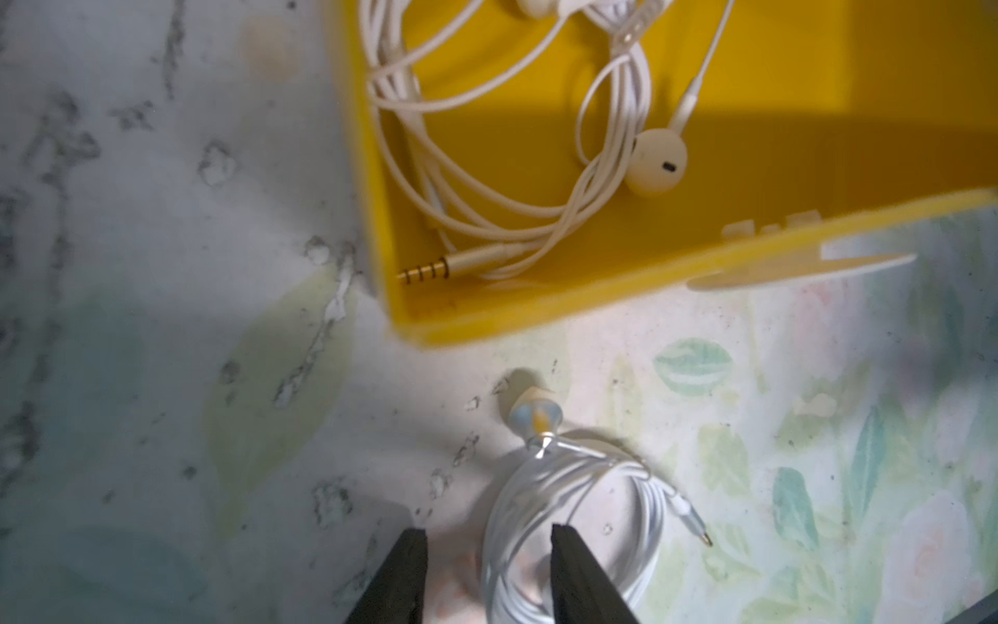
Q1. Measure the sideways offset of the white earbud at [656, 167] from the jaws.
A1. Right: 4.5 centimetres.

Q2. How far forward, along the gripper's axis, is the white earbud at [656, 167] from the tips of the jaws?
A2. Around 3.9 centimetres.

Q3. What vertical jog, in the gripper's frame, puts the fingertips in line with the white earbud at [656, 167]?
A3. Up: 8.3 centimetres.

